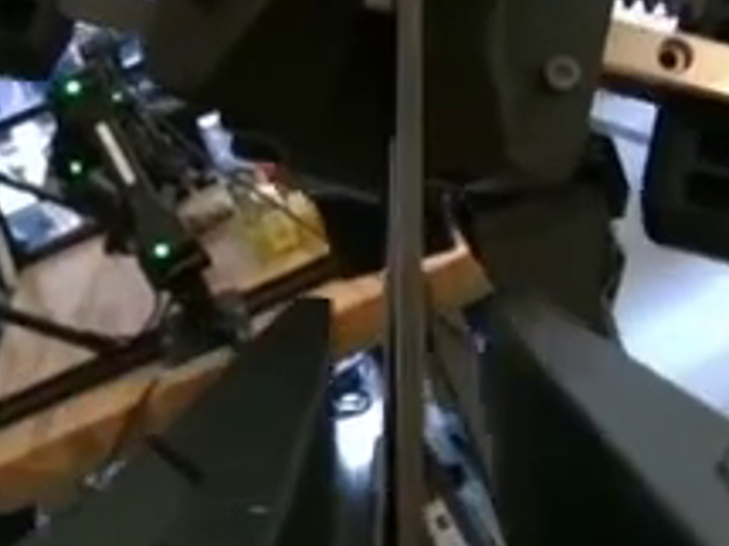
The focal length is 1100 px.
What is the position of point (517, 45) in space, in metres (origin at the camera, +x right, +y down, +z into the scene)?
(0.023, -0.034, 0.164)

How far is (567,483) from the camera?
83mm

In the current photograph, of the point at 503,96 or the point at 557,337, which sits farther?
the point at 503,96

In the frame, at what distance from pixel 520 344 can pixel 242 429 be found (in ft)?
0.090

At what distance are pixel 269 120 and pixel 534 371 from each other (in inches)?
3.41

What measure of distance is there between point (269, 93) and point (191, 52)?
14 millimetres

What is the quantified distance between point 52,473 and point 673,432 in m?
1.488

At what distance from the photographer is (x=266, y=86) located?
0.515 ft

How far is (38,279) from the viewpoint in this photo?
2.237 metres

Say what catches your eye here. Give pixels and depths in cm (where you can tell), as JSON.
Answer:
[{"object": "table", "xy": [59, 442], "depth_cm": 146.9}, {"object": "handle", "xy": [398, 300]}]

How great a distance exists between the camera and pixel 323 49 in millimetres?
149

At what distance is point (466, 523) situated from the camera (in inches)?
77.04

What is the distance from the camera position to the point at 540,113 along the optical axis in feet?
0.543

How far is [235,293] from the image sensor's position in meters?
1.592

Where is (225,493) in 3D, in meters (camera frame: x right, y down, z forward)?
(-0.009, 0.013, 0.069)

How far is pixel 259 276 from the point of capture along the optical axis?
1627mm
